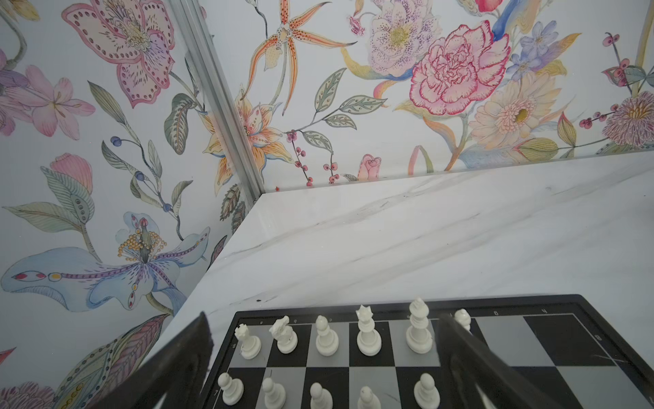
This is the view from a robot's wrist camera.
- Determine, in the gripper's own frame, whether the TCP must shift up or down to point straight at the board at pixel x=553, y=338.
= down
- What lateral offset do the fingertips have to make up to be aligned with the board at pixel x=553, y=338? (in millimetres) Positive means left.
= -183
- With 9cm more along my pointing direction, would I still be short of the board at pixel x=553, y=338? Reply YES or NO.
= NO
